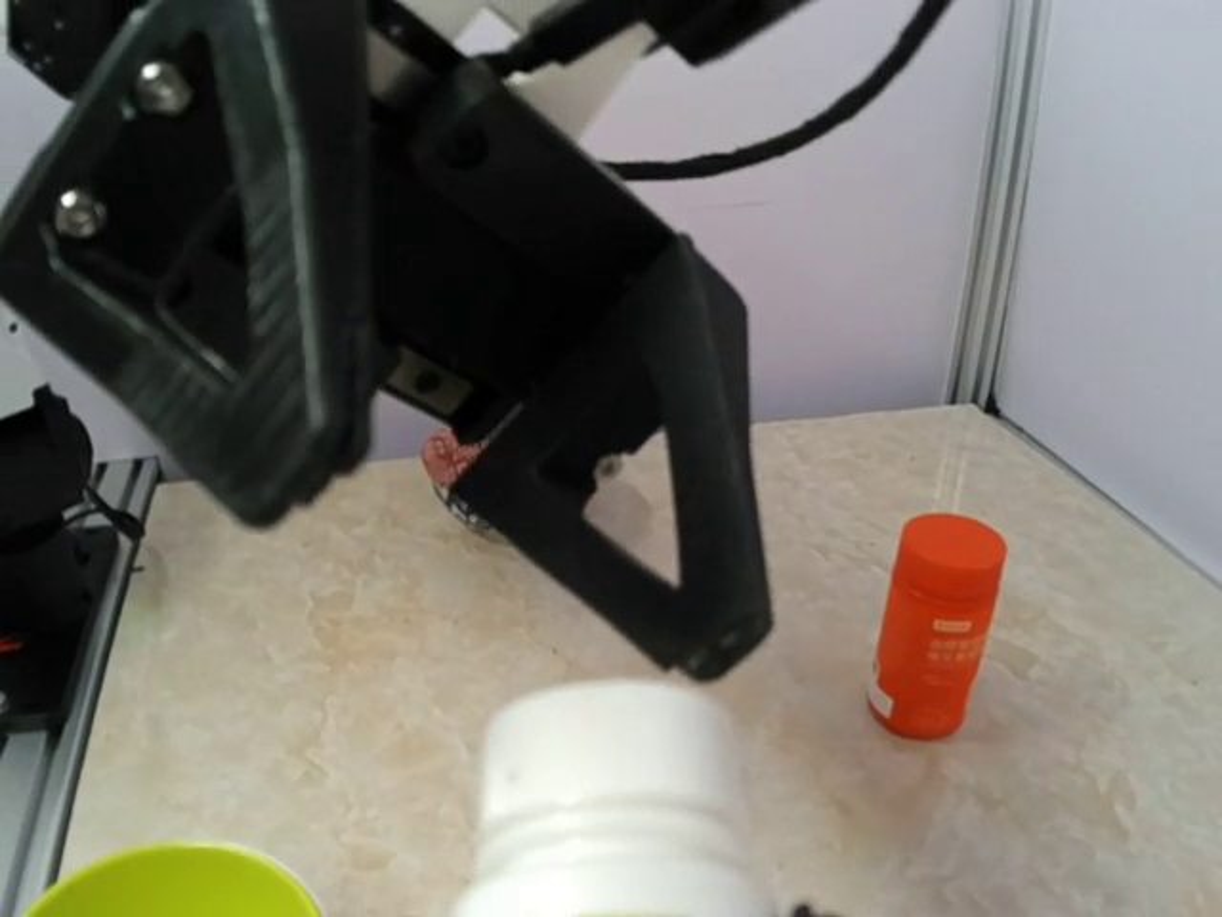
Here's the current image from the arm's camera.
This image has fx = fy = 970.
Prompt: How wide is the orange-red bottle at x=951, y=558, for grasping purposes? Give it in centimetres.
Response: The orange-red bottle at x=951, y=558: about 5.0 cm.

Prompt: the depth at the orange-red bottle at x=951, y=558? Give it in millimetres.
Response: I'd estimate 437 mm.

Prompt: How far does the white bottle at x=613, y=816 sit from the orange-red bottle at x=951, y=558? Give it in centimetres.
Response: It's about 38.7 cm.

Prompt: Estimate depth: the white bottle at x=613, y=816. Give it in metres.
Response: It's 0.085 m away.

